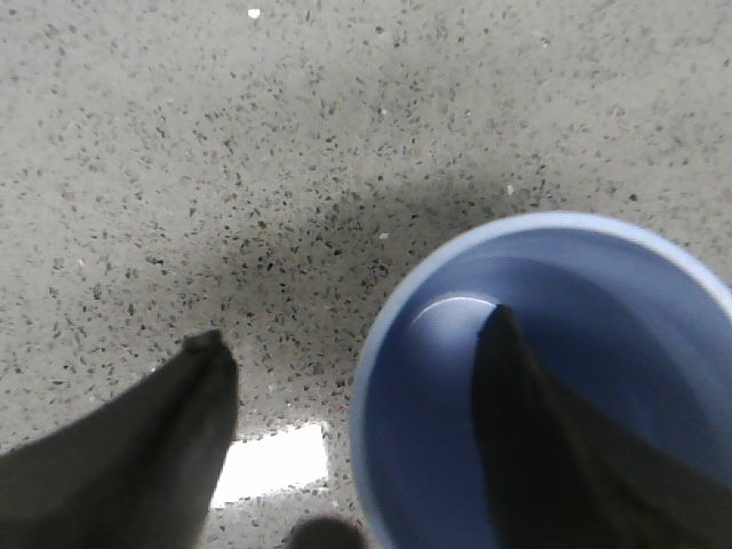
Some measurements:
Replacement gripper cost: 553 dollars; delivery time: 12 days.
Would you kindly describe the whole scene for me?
A round, hollow blue object with a paler rim sits on a grey speckled surface, partly cut off by the edge of the photo. Dark, blurry gripper fingers come in from the bottom, one of them overlapping the blue object. A bright white patch is also visible near the bottom.

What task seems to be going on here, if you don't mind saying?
The gripper seems to be reaching for a round, hollow blue object, perhaps to pick it up.

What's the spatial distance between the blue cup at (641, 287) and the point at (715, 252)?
11.6 centimeters.

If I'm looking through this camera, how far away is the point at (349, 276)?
21.0 centimeters.

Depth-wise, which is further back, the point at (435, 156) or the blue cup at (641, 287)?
The point at (435, 156).

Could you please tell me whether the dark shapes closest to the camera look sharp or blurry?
They look blurry and out of focus.

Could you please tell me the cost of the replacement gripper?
553 dollars

